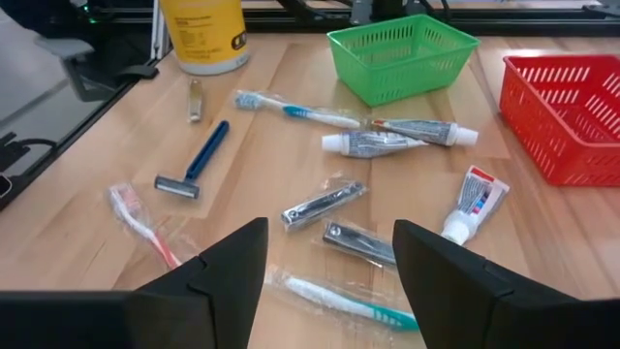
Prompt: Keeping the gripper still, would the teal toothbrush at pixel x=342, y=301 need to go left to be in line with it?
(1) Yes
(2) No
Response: 1

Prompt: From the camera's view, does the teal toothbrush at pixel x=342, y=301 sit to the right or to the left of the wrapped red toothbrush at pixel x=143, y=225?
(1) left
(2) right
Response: 2

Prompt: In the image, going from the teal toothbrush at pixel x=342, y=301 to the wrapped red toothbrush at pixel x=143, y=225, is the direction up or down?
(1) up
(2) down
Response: 1

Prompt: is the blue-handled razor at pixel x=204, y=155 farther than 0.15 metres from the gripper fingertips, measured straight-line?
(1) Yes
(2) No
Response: 1

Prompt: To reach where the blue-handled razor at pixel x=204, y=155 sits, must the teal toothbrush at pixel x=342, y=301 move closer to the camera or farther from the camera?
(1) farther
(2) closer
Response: 1

